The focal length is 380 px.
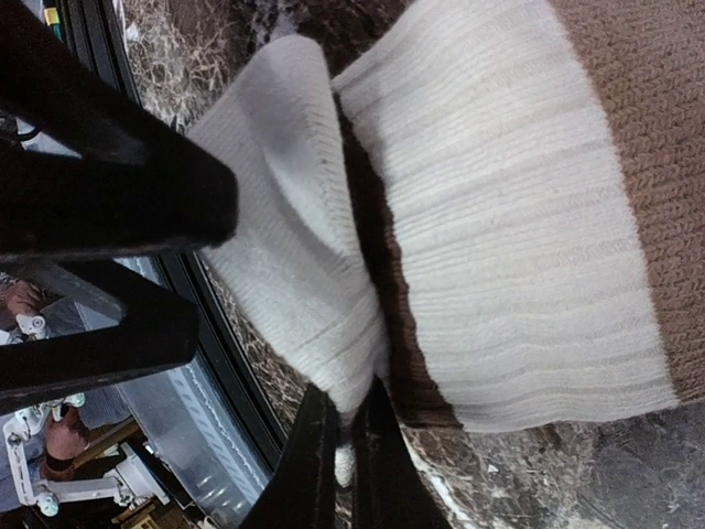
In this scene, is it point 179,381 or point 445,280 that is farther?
point 179,381

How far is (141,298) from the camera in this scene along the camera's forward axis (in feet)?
0.229

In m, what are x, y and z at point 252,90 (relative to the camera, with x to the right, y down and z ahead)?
(-0.016, -0.031, 0.061)

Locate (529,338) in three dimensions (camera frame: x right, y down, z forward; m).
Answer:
(0.033, 0.013, 0.060)

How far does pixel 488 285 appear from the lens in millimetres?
62

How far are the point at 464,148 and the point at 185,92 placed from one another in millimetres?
99

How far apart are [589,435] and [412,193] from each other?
67 millimetres

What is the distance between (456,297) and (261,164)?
0.043 metres

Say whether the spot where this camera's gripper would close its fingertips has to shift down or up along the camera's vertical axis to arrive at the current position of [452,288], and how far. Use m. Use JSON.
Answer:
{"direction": "up", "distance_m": 0.026}

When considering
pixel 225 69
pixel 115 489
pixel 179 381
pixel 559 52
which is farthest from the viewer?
pixel 115 489

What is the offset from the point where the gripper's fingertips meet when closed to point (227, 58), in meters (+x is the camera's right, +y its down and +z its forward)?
(-0.033, -0.088, 0.012)

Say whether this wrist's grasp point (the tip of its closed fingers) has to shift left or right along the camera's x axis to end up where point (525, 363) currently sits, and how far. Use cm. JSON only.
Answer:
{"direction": "right", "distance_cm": 3.3}

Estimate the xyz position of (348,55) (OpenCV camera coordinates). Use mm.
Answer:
(1, -44, 71)

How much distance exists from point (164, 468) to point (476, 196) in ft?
2.823

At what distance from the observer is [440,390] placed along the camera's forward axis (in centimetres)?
8.1

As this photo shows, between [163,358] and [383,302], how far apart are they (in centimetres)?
4.7

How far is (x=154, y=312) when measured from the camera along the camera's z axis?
0.070 meters

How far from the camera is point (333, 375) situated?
0.071 meters

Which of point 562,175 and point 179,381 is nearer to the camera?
point 562,175

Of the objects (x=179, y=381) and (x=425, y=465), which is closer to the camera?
(x=425, y=465)

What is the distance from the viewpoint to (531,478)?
8.2cm

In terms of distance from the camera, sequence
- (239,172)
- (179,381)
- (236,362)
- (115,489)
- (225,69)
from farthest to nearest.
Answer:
(115,489) → (179,381) → (236,362) → (225,69) → (239,172)

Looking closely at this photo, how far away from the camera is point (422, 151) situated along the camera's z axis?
62 mm

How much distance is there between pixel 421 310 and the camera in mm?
74

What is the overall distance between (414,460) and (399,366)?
0.047 metres

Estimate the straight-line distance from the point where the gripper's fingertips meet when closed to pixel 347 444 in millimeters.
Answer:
10

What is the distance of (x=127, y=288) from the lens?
6.9 cm
